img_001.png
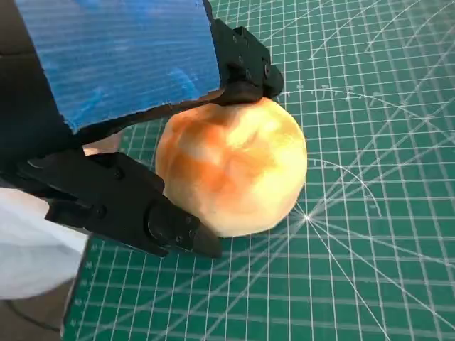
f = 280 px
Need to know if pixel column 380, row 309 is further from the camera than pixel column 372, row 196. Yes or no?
no

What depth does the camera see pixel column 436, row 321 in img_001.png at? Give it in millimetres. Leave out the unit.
113

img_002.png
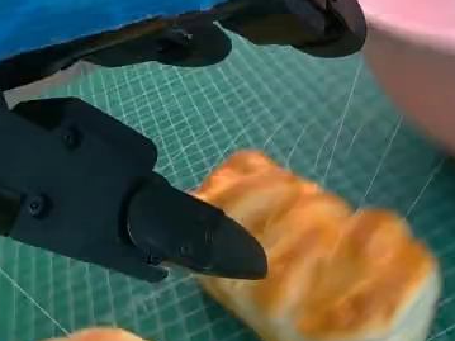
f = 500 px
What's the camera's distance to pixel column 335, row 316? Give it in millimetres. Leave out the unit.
157

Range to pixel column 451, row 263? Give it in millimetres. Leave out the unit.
199

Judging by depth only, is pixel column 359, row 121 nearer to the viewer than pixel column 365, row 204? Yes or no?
no

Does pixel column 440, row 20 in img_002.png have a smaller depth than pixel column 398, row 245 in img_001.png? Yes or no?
no

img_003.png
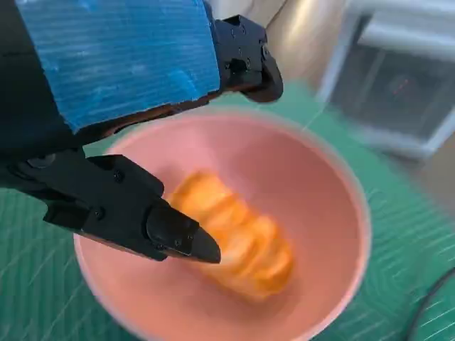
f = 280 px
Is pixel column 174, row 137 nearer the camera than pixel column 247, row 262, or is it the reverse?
pixel column 247, row 262

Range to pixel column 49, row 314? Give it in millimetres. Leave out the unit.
225

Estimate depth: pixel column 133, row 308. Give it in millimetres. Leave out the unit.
158

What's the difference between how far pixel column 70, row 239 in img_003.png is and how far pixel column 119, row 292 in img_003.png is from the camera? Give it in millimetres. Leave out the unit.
110

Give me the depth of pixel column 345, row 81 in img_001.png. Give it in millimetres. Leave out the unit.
180

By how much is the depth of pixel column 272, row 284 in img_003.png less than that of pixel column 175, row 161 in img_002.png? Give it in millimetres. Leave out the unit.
112

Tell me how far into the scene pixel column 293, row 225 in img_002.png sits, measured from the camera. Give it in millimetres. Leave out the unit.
180

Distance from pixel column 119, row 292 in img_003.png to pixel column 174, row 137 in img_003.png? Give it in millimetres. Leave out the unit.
141

